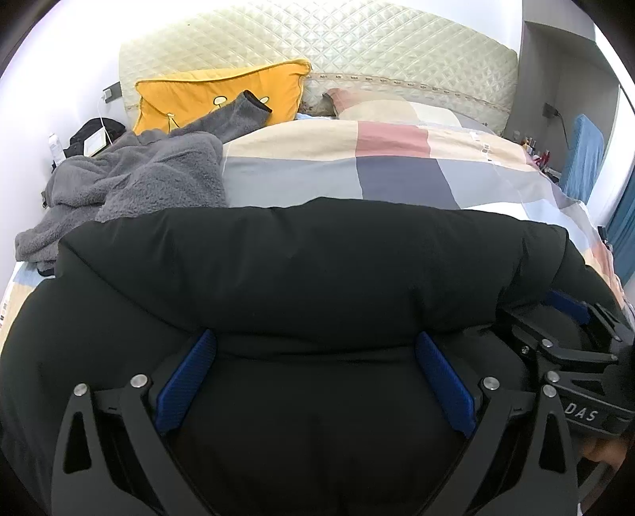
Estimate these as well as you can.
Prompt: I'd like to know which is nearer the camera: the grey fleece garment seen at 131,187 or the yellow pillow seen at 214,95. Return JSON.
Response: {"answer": "grey fleece garment"}

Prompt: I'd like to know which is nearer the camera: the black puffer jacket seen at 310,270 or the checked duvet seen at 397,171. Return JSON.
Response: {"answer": "black puffer jacket"}

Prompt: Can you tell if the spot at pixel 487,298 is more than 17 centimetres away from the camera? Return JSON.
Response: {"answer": false}

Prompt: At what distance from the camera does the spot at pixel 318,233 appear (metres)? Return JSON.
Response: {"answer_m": 0.097}

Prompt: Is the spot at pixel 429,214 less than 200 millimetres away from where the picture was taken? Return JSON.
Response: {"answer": true}

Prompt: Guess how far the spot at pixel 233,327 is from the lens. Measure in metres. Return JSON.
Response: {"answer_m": 0.101}

